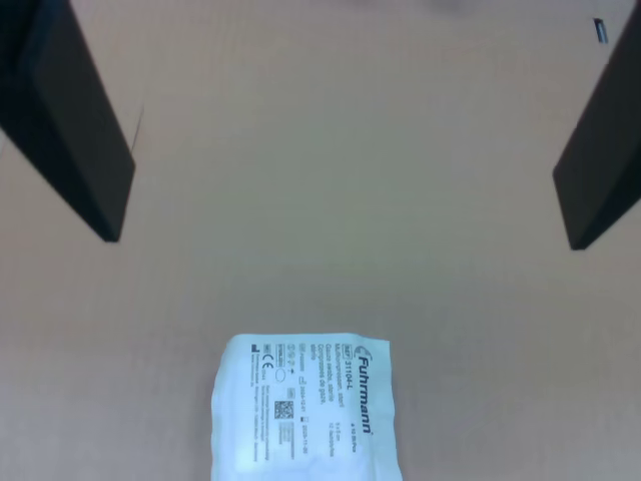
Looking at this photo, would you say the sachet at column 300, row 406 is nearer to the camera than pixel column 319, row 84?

yes

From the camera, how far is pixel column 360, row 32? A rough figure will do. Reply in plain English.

In this image, the depth of pixel column 360, row 32 is roughly 44 cm.

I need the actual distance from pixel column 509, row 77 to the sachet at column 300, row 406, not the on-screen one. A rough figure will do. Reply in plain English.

distance from pixel column 509, row 77 to the sachet at column 300, row 406 is roughly 29 cm

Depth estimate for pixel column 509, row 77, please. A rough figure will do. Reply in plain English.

The distance from the camera to pixel column 509, row 77 is 44 cm.

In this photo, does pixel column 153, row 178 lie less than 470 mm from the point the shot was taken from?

yes

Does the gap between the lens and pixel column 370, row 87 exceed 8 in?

yes

